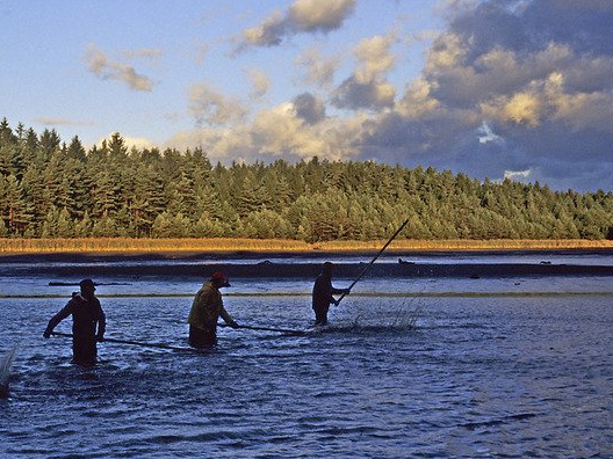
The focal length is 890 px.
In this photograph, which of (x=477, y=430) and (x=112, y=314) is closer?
(x=477, y=430)

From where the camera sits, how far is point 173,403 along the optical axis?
1597 cm

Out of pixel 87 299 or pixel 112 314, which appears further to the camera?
pixel 112 314

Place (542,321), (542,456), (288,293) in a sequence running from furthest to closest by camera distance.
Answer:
(288,293)
(542,321)
(542,456)

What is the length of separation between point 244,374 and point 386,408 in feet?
15.8

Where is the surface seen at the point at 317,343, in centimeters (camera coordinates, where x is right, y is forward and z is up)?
(32, 2580, -331)

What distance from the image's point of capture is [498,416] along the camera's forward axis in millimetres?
14905

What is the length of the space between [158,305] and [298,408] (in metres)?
26.4

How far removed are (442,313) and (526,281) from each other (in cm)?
3094

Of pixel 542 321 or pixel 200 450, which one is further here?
pixel 542 321

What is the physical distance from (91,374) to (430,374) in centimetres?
739

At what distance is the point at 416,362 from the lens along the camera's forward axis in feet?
71.5

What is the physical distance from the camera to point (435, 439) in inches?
516

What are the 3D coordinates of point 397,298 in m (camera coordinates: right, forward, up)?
(4.91, 48.44, -3.74)

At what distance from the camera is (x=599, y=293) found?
170 ft

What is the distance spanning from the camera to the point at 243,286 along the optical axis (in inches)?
2272

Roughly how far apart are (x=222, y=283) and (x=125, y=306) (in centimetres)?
1988

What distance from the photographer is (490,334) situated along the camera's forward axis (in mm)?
28827

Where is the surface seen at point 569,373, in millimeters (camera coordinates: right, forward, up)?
(5840, 20098, -3219)

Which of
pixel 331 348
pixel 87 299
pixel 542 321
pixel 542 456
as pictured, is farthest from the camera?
pixel 542 321

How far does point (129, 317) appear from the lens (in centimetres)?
3481

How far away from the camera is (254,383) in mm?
18350

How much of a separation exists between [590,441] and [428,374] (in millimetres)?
6552
